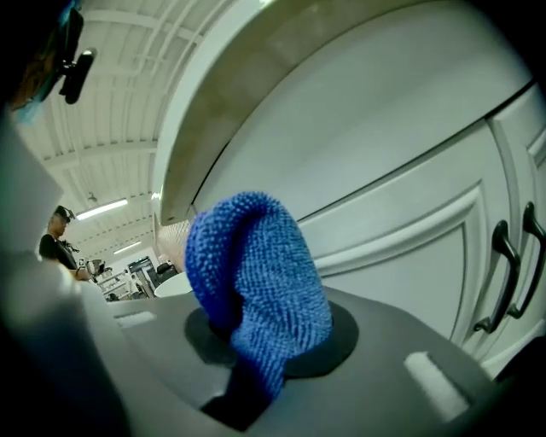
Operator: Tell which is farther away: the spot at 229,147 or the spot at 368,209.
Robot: spot at 229,147
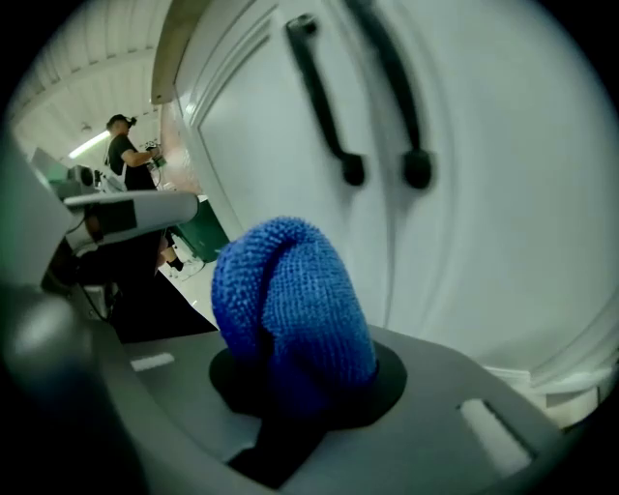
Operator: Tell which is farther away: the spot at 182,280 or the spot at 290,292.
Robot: spot at 182,280
